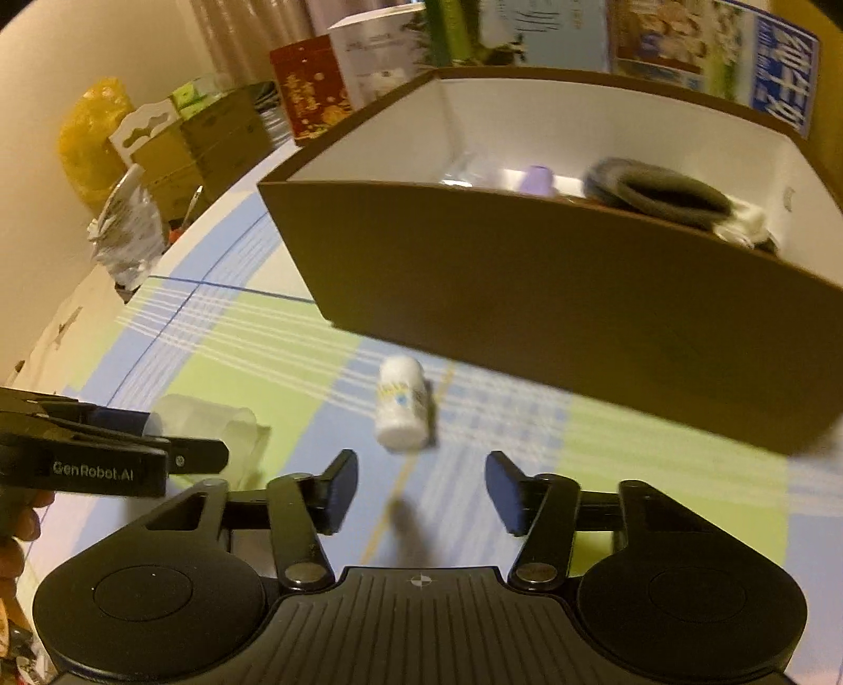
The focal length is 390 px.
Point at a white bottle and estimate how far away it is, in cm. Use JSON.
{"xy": [402, 429], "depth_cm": 19.8}
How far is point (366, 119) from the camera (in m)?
0.25
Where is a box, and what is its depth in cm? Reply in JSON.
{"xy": [657, 317], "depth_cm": 14.2}
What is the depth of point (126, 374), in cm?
30.4
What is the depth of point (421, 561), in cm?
17.5
